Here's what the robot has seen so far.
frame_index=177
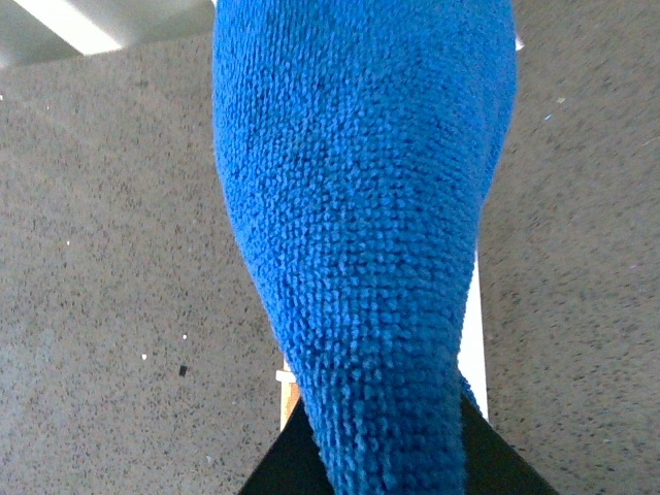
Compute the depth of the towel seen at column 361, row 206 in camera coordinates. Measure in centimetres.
7.1cm

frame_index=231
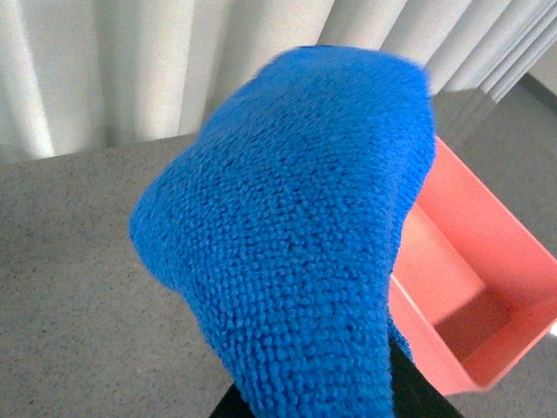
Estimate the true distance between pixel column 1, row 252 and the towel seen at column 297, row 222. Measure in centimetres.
42.2cm

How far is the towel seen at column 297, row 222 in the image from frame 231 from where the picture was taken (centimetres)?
7.4cm

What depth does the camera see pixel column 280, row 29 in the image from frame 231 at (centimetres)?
50.8cm

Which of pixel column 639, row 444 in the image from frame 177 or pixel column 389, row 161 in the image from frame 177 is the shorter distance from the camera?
Pixel column 389, row 161 in the image from frame 177

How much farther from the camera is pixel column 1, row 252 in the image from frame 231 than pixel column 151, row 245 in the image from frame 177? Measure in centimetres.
6.1cm

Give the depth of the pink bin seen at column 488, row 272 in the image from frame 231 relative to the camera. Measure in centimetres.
55.0cm

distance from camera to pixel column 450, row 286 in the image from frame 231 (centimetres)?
53.5cm

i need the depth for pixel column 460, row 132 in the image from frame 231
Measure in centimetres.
84.5cm

